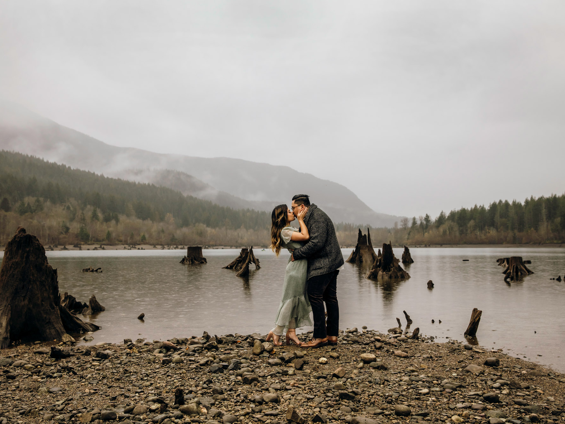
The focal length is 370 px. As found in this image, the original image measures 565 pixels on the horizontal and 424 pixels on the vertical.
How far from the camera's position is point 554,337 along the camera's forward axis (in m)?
10.5

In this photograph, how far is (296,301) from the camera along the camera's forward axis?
8087 millimetres

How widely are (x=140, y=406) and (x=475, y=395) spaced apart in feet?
16.0

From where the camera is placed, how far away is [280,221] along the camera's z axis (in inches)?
319

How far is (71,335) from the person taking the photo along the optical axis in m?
11.1

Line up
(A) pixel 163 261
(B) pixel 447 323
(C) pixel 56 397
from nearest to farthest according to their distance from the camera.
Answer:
(C) pixel 56 397 < (B) pixel 447 323 < (A) pixel 163 261

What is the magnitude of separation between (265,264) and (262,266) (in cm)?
487

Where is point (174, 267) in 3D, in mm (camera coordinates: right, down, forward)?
(-14650, 7593, 50576)

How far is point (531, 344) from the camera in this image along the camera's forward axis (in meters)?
9.77

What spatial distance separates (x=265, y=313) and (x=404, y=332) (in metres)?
5.94

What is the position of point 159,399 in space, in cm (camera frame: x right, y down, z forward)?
(-175, 268, 530)

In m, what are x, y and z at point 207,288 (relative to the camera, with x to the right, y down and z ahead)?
(-5.01, 5.16, 24.71)

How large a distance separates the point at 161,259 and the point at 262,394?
251 feet

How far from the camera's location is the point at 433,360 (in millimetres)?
7663

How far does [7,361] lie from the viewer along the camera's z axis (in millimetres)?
7444

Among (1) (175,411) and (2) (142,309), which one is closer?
(1) (175,411)

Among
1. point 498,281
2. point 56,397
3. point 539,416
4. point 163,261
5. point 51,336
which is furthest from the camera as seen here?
point 163,261

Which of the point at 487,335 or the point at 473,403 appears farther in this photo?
the point at 487,335

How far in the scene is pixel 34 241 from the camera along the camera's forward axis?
10.6 metres

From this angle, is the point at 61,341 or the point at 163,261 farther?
the point at 163,261

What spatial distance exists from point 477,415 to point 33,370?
7.55 meters

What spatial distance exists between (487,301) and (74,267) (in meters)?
50.8

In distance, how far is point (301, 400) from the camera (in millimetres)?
5367
